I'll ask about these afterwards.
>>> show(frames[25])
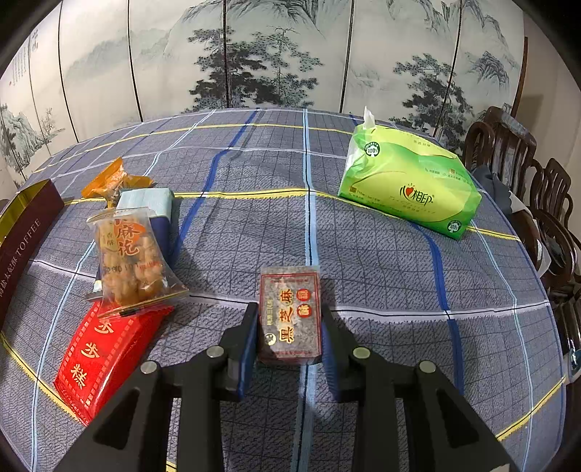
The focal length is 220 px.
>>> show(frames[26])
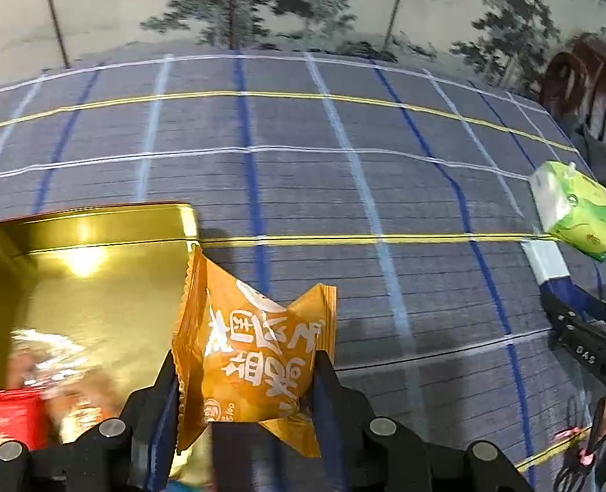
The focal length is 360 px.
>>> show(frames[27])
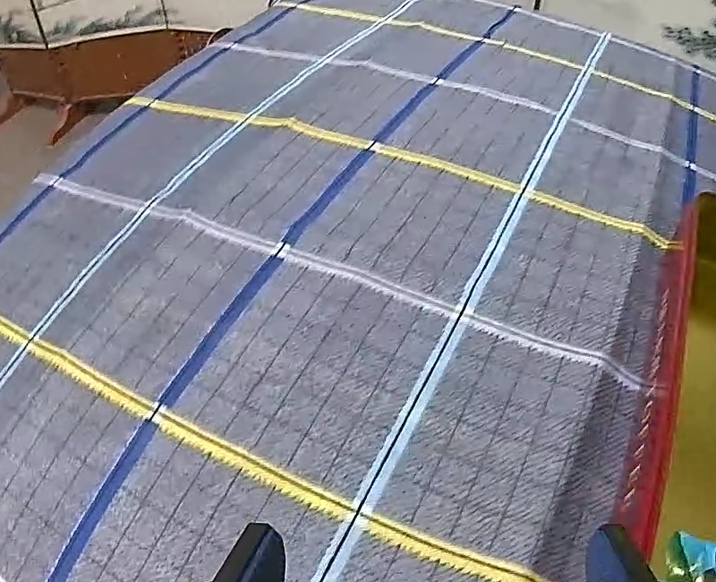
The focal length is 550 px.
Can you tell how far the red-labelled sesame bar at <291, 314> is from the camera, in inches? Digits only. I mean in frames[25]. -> 4.2
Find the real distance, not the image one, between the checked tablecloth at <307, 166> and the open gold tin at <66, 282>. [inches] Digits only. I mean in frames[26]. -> 9.5
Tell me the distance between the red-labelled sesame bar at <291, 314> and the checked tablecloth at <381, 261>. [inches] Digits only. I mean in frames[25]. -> 3.4
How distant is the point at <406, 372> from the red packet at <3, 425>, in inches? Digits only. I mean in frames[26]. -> 10.7
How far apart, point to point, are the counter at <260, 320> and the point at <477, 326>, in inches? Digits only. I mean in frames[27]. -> 4.1
